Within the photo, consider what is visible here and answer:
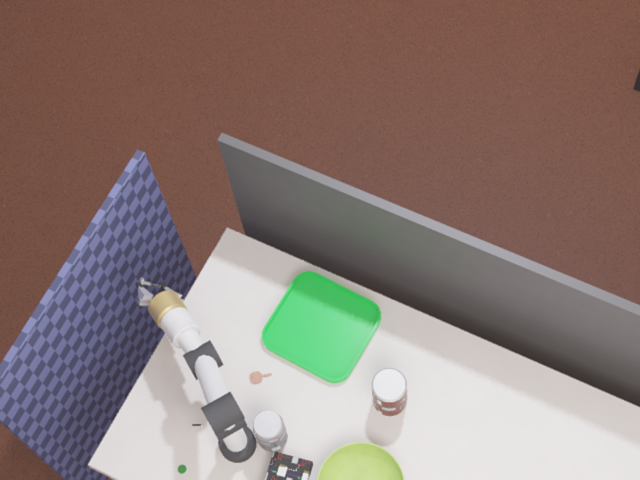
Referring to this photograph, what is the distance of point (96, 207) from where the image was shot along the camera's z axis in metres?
3.548

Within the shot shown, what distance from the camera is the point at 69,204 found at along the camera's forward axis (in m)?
3.558

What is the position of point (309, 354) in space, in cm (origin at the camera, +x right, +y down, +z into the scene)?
(-2.3, 25.2, 255.4)

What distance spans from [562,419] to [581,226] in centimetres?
107.2

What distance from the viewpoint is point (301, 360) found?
8.363ft

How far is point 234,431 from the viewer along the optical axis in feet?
7.538

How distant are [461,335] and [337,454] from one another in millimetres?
385

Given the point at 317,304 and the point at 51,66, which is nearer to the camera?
the point at 317,304

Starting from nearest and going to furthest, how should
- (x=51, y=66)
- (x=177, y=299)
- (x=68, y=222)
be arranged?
(x=177, y=299) → (x=68, y=222) → (x=51, y=66)

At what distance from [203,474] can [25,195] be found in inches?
57.08

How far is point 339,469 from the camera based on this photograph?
2.431 metres

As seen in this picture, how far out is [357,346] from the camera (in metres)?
2.554

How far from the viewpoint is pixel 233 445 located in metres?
2.394

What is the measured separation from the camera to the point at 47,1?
389.6 cm

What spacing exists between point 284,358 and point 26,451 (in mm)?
1058

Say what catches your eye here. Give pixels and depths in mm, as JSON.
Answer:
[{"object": "tray", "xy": [321, 326], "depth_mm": 2580}, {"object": "jar", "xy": [270, 430], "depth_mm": 2381}]

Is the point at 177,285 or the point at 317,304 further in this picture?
the point at 177,285

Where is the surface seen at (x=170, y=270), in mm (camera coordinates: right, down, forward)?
(-386, 79, 2998)
